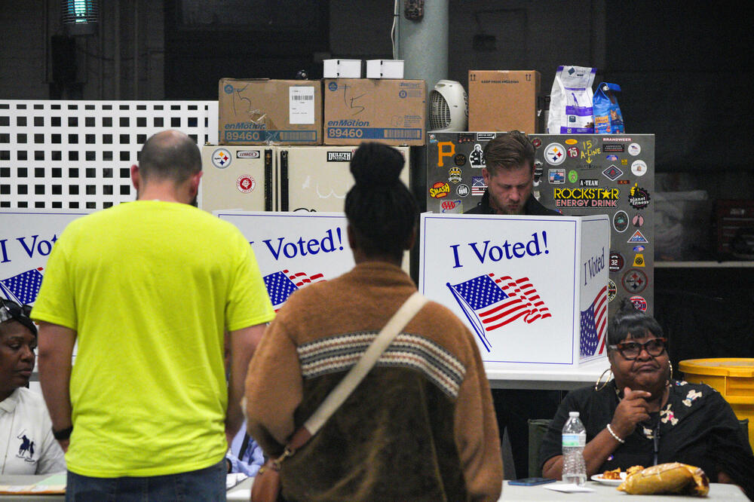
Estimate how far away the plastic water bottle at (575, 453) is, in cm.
675.8
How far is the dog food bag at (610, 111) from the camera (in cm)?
1188.3
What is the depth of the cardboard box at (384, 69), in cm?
1088.3
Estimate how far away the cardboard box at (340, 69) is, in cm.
1092.2
